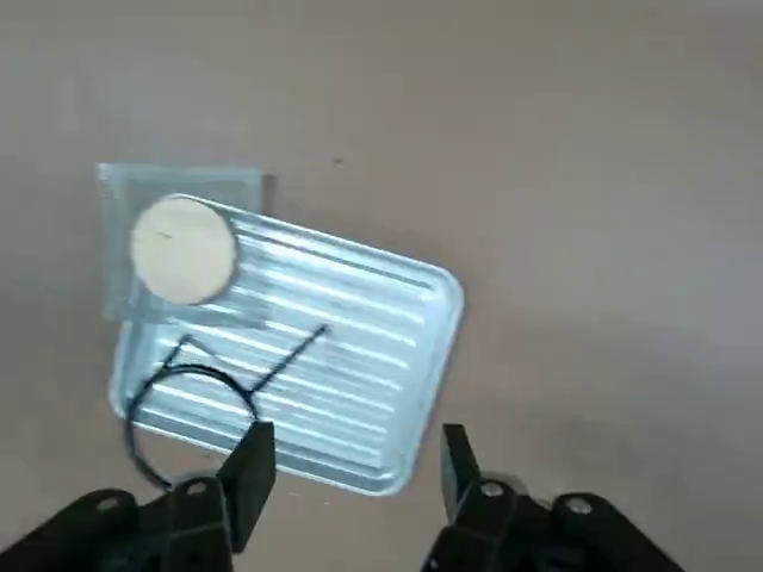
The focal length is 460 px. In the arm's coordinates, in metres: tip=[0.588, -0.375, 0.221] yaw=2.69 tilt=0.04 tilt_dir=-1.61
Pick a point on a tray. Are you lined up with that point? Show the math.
Tray: at (371, 359)
Where the gripper would land: (382, 330)
Gap right in the image ≈ -0.009 m
Gap up in the image ≈ -0.024 m
Image right, in the arm's axes = (cos(yaw), sin(yaw)) = (cos(2.69), sin(2.69)) = (-0.900, 0.436)
Image up, in the arm's axes = (-sin(yaw), cos(yaw)) = (-0.436, -0.900)
Move = gap right × image right + gap up × image up = -0.009 × (-0.900, 0.436) + (-0.024) × (-0.436, -0.900) = (0.019, 0.018) m
Goal = tip + move = (0.588, -0.375) + (0.019, 0.018) = (0.607, -0.357) m
Distance to move = √(0.019² + 0.018²) = 0.026 m
Lined up (within 0.02 m)? 0.026 ≥ 0.02, so no
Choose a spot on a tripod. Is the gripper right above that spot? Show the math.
Tripod: at (192, 368)
Where the gripper would land: (382, 330)
Gap right in the image ≈ -0.159 m
Gap up in the image ≈ -0.033 m
Image right, in the arm's axes = (cos(yaw), sin(yaw)) = (cos(2.69), sin(2.69)) = (-0.900, 0.436)
Image up, in the arm's axes = (-sin(yaw), cos(yaw)) = (-0.436, -0.900)
Move = gap right × image right + gap up × image up = -0.159 × (-0.900, 0.436) + (-0.033) × (-0.436, -0.900) = (0.157, -0.040) m
Goal = tip + move = (0.588, -0.375) + (0.157, -0.040) = (0.745, -0.415) m
Distance to move = √(0.157² + (-0.040)²) = 0.162 m
Lined up (within 0.02 m)? 0.162 ≥ 0.02, so no
